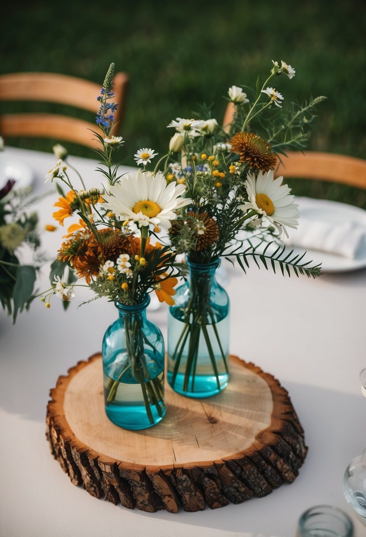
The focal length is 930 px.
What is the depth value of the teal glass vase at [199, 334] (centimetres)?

106.3 centimetres.

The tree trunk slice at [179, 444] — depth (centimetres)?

104.4 centimetres.

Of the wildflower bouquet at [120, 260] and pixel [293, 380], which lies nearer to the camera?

The wildflower bouquet at [120, 260].

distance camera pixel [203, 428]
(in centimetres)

106.6 centimetres.

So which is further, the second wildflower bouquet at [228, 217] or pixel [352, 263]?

Pixel [352, 263].

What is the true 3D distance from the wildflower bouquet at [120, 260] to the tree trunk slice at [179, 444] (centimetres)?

25.5 centimetres.

